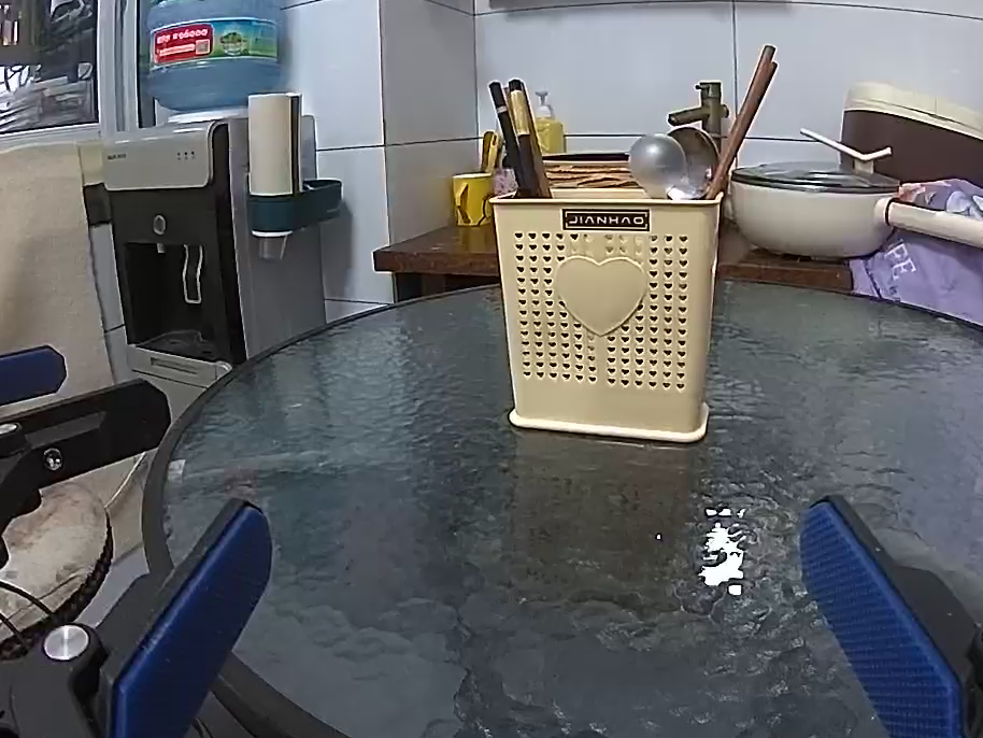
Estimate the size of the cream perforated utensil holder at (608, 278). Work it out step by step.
True span ≈ 13.4 cm
Edge pixels: (505, 306), (711, 319)
Apparent span = √((711 - 505)² + (319 - 306)²) = 206 px
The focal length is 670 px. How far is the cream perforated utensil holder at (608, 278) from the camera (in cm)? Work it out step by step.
Distance from the camera = focal length × true span / apparent span = 670 × 13.4 / 206 = 43.6 cm
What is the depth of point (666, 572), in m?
0.299
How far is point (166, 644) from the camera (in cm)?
7.1
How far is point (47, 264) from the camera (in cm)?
98.1
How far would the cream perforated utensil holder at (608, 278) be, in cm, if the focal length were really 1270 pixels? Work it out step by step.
Distance from the camera = focal length × true span / apparent span = 1270 × 13.4 / 206 = 82.6 cm
